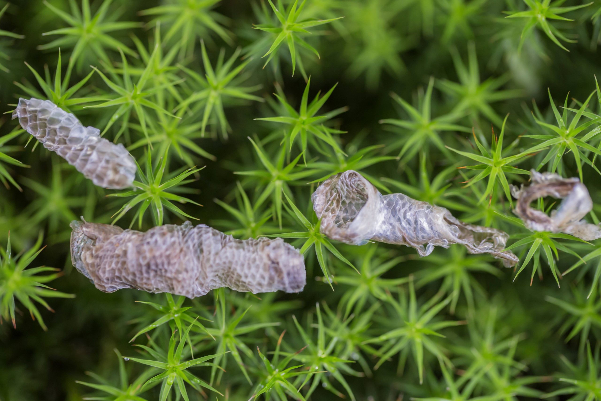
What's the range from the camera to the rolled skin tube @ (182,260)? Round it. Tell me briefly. From the lens, the rolled skin tube @ (182,260) is about 8 centimetres away.
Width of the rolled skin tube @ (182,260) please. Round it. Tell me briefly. The breadth of the rolled skin tube @ (182,260) is about 1 centimetre.
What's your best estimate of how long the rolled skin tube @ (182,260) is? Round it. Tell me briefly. In real life, the rolled skin tube @ (182,260) is about 3 centimetres long.
